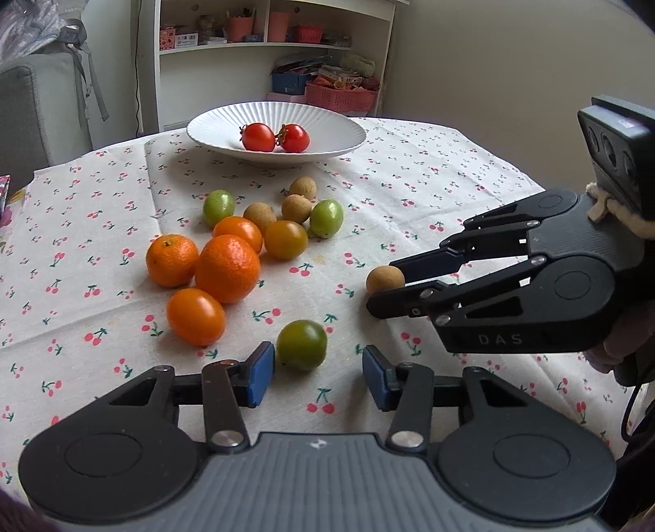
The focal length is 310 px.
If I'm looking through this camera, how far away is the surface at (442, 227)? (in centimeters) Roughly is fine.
28 centimetres.
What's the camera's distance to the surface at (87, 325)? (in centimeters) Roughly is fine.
16 centimetres.
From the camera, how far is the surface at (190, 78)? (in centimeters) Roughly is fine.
102 centimetres.
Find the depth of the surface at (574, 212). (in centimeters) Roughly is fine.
13 centimetres.
